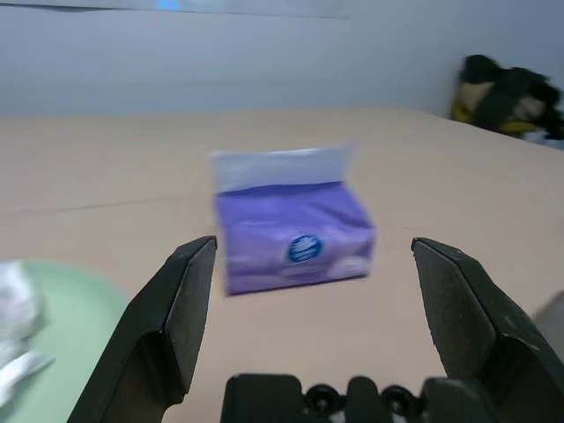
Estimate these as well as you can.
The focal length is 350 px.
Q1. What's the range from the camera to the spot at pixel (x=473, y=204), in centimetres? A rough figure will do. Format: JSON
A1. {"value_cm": 43}

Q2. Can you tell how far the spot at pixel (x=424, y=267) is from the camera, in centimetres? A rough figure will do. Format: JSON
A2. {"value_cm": 11}

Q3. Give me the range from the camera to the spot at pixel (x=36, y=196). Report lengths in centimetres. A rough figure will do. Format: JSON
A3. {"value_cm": 41}

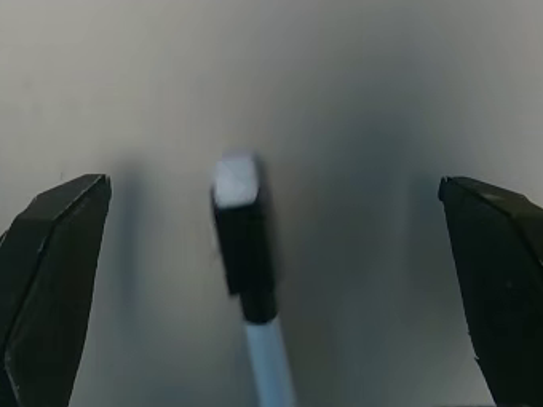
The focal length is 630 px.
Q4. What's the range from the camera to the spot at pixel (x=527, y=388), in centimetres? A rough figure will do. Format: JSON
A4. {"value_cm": 9}

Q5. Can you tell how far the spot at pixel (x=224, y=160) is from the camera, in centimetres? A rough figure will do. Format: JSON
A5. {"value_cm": 13}

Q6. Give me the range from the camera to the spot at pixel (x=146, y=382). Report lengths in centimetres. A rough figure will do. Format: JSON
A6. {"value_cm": 16}

